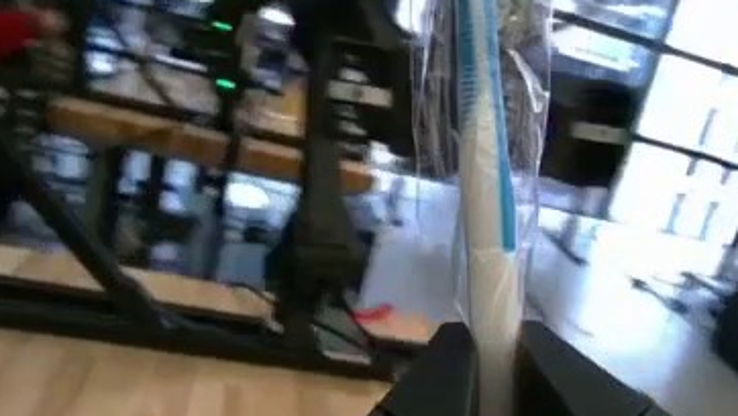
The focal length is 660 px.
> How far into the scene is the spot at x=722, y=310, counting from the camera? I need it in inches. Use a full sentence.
From where the picture was taken, the spot at x=722, y=310 is about 128.5 inches away.
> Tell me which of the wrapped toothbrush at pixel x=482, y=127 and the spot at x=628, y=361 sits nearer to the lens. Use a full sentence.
Comparing how far the wrapped toothbrush at pixel x=482, y=127 and the spot at x=628, y=361 are from the camera, the nearer is the wrapped toothbrush at pixel x=482, y=127.
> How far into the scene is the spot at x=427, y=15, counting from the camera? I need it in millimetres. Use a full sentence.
The spot at x=427, y=15 lies at roughly 119 millimetres from the camera.
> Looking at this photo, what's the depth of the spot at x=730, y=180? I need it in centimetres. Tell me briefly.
The depth of the spot at x=730, y=180 is 477.0 centimetres.
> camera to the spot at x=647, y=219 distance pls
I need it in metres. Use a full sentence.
Relative to the camera, the spot at x=647, y=219 sits at a depth of 4.927 metres.
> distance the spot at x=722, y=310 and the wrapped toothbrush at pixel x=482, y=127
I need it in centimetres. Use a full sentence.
The spot at x=722, y=310 and the wrapped toothbrush at pixel x=482, y=127 are 368.5 centimetres apart.
